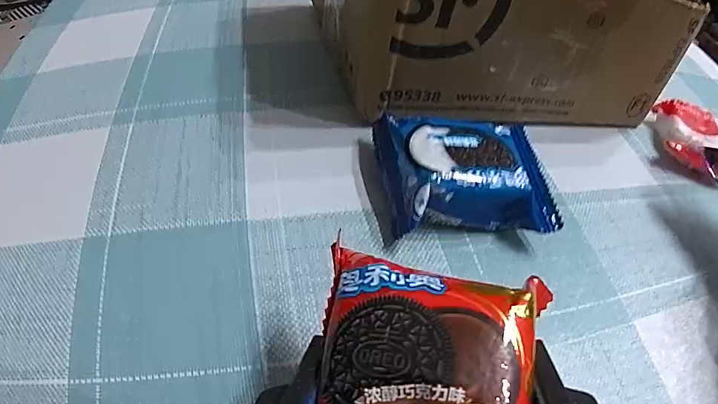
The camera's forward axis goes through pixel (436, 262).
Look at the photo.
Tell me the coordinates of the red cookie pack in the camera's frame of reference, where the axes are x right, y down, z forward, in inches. 0.0, 1.2, 3.7
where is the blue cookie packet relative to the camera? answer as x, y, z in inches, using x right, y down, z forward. 0.3, -0.9, 7.1
